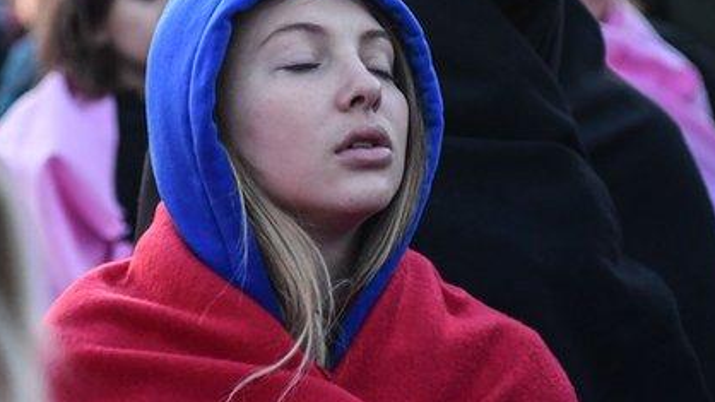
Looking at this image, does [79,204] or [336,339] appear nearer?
[336,339]

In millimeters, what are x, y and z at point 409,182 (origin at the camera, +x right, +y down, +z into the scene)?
(82, -30, 3091)

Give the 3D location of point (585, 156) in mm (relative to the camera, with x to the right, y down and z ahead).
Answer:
(426, -84, 3698)

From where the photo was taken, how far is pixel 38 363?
175 centimetres

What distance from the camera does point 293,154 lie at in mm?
2975

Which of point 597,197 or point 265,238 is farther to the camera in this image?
point 597,197

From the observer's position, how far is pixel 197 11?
305 cm

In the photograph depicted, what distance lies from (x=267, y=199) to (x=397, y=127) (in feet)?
0.76

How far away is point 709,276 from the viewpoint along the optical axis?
3837 millimetres

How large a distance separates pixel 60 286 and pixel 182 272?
7.52 feet

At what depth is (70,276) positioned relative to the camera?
5.12 meters

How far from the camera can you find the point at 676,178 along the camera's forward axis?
3.89m

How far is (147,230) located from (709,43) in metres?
4.82

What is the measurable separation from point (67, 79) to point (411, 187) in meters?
2.50

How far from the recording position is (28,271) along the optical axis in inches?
66.7

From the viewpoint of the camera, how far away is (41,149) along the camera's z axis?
5.22 m

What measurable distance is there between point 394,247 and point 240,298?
11.0 inches

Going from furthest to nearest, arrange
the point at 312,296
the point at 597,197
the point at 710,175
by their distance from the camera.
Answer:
the point at 710,175 → the point at 597,197 → the point at 312,296

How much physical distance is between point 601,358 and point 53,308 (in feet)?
3.19

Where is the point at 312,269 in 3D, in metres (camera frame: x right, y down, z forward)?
(-0.07, 0.10, 2.94)

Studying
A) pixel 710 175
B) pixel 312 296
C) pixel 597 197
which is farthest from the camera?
pixel 710 175

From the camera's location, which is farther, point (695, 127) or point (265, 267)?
point (695, 127)

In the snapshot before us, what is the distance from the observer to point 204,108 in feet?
9.65
